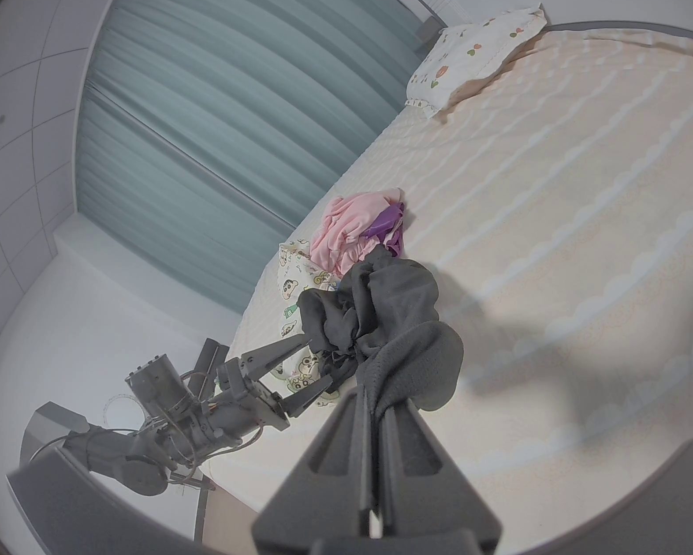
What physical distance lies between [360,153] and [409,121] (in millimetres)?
758

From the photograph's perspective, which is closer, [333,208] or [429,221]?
[429,221]

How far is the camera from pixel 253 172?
159.2 cm

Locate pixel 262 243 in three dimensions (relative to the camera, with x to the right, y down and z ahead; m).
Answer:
(-0.784, -0.312, 2.065)

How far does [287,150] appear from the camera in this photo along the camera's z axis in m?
1.47

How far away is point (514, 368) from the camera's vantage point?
15.1 centimetres

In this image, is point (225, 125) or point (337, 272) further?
point (225, 125)

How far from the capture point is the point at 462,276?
246mm

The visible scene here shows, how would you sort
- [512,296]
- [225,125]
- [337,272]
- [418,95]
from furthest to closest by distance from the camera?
[225,125]
[418,95]
[337,272]
[512,296]

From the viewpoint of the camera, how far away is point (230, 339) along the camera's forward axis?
8.692 feet

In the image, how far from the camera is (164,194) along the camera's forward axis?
172.0cm

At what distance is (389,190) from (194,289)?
117.88 inches

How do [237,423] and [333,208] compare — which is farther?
[333,208]

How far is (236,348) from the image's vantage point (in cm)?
117.6

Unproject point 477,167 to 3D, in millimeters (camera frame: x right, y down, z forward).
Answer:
(207, -176, 307)

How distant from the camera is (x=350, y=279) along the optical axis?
336mm

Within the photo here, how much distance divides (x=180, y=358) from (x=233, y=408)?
2962 mm

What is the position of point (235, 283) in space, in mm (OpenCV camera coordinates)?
(-1273, 78, 2507)

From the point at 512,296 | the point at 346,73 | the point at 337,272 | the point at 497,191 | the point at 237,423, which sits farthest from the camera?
the point at 346,73

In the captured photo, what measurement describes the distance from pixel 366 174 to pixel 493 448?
2.844ft

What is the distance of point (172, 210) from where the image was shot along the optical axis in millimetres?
1843

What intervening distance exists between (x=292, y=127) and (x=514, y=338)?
1679 mm

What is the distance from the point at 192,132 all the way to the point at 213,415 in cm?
196.6
